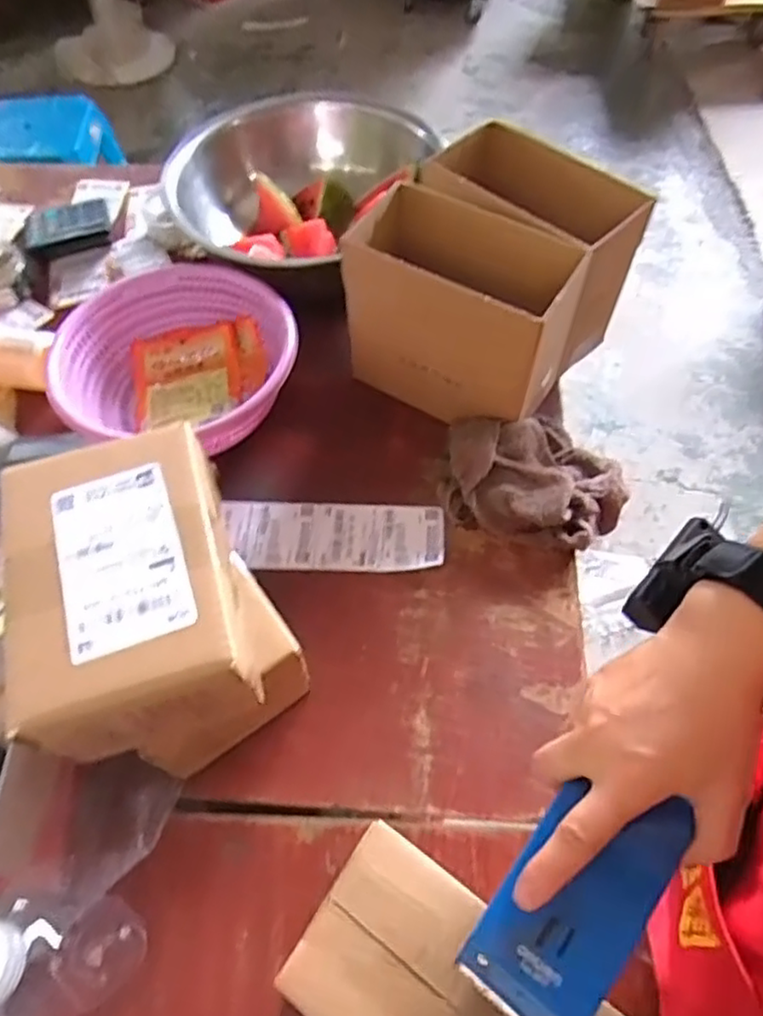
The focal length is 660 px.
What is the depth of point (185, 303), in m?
0.689
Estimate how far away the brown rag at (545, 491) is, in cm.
67.4
